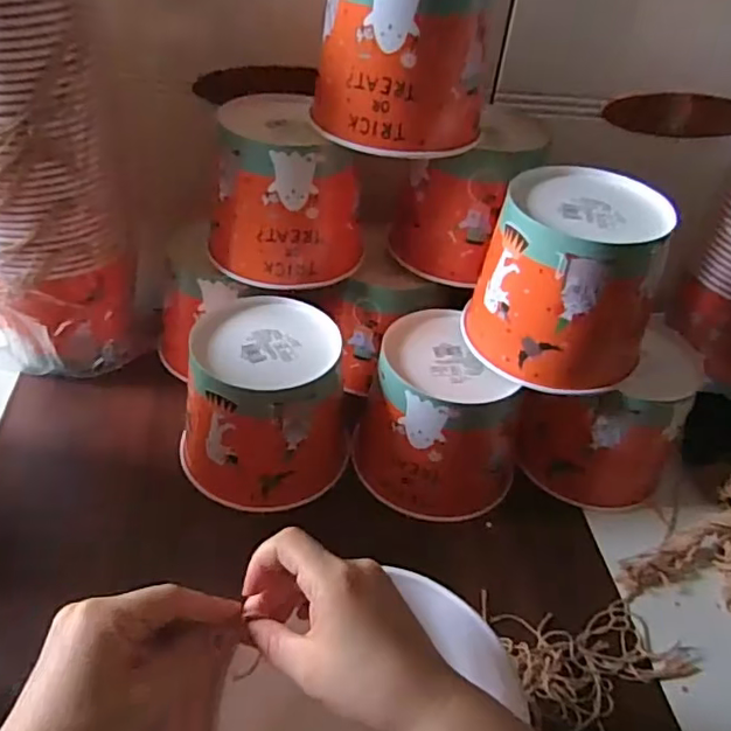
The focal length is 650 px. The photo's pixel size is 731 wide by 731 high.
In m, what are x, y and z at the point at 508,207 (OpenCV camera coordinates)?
(0.115, -0.127, 0.522)

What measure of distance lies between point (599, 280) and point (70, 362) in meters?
0.545

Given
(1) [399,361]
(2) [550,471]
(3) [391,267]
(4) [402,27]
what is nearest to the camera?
(4) [402,27]

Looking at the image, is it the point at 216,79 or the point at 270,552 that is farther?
the point at 216,79

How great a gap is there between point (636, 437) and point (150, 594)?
1.463ft

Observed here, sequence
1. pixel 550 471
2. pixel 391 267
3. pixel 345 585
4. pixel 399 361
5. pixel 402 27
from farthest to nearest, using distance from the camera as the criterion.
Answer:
pixel 391 267, pixel 550 471, pixel 399 361, pixel 402 27, pixel 345 585

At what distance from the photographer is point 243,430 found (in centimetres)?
55.4

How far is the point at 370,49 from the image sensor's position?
1.701 ft

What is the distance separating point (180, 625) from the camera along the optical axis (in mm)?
322

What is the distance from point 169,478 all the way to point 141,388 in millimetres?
115

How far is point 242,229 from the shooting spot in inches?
23.97

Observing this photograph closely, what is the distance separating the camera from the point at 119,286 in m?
0.689

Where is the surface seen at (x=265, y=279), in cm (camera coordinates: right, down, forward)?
(-9.7, -8.3, 63.1)

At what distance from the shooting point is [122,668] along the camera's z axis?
29.5cm

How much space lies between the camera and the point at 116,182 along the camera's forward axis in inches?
44.93

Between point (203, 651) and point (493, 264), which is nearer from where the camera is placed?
point (203, 651)

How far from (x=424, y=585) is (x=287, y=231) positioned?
0.345 m

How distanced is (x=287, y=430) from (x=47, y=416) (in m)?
0.263

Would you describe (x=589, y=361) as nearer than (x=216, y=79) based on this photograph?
Yes

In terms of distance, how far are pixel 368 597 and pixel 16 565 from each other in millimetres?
405

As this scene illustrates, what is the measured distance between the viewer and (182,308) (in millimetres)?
688

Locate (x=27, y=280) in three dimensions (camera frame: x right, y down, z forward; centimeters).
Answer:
(-31.7, -7.9, 61.1)

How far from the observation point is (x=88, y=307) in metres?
0.656
